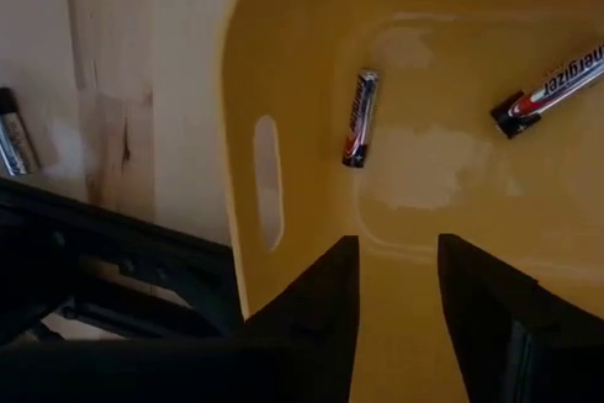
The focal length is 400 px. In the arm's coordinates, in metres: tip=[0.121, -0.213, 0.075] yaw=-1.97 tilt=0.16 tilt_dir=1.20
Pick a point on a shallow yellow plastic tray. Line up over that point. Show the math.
Shallow yellow plastic tray: at (602, 200)
Spot straight below the gripper: (406, 167)
Error right in the image ≈ 0.083 m
Error up in the image ≈ -0.009 m
Image right, in the arm's axes = (cos(yaw), sin(yaw)) = (cos(-1.97), sin(-1.97)) = (-0.389, -0.921)
Image up, in the arm's axes = (-sin(yaw), cos(yaw)) = (0.921, -0.389)
Move = error right × image right + error up × image up = 0.083 × (-0.389, -0.921) + (-0.009) × (0.921, -0.389) = (-0.041, -0.073) m
Target = tip + move = (0.121, -0.213) + (-0.041, -0.073) = (0.080, -0.286) m
Length of the move = √((-0.041)² + (-0.073)²) = 0.084 m
Lined up before the move (within 0.02 m)? 0.084 ≥ 0.02, so no
